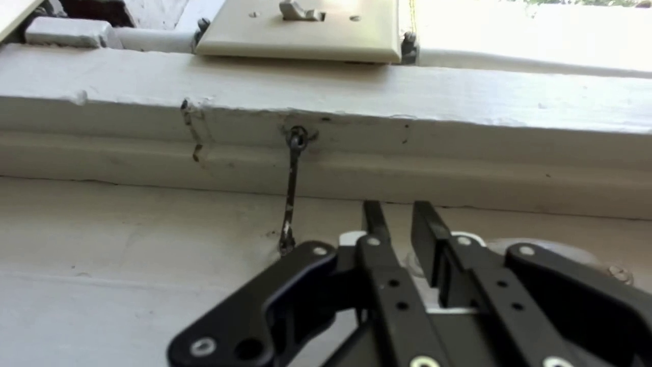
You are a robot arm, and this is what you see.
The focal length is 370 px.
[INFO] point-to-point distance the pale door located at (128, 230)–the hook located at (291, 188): 10 cm
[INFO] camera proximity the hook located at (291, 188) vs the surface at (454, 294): the surface at (454, 294)
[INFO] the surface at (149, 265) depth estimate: 20 cm
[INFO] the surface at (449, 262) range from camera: 12 cm
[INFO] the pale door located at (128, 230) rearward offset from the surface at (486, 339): 13 cm
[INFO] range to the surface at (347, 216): 22 cm
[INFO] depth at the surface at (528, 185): 21 cm
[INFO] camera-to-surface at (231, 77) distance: 20 cm
